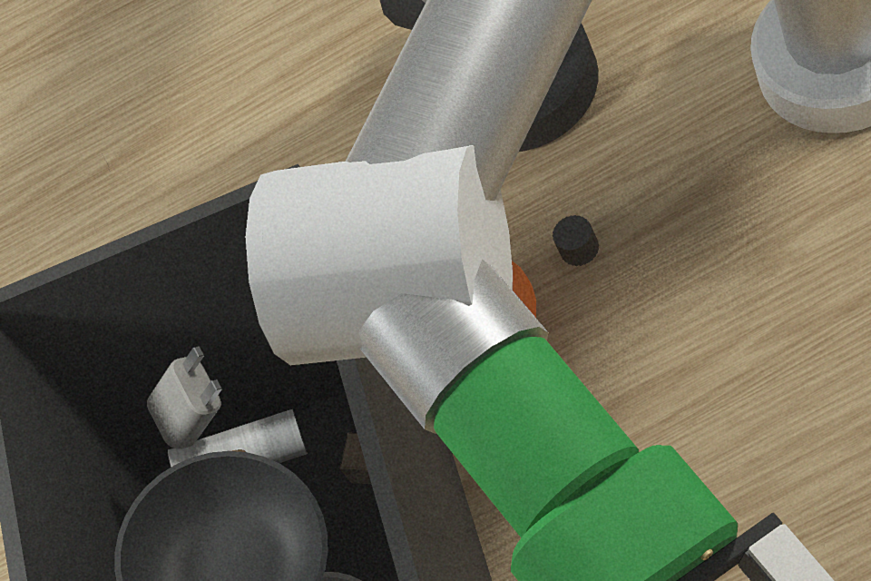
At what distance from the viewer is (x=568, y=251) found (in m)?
1.258

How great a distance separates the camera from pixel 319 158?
54.15 inches

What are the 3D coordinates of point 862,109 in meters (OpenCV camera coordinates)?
(0.259, -0.110, 1.238)

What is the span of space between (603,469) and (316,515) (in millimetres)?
303

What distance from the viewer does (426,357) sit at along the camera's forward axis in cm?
79.0

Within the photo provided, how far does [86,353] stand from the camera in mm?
1168

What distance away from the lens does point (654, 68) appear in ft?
4.362

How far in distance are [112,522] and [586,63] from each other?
419 mm

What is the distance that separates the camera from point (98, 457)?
3.962ft

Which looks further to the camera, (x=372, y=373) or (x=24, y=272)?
(x=24, y=272)

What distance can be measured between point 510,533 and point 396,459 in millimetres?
190

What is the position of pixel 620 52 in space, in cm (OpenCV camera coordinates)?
(12.2, -15.7, 134.4)

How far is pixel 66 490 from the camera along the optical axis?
1128 millimetres

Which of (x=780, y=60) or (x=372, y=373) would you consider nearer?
(x=372, y=373)

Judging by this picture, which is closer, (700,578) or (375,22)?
(700,578)

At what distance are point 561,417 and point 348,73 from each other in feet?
2.192

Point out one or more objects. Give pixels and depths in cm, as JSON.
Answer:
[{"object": "cap", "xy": [575, 240], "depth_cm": 125.8}]

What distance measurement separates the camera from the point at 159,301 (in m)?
1.147
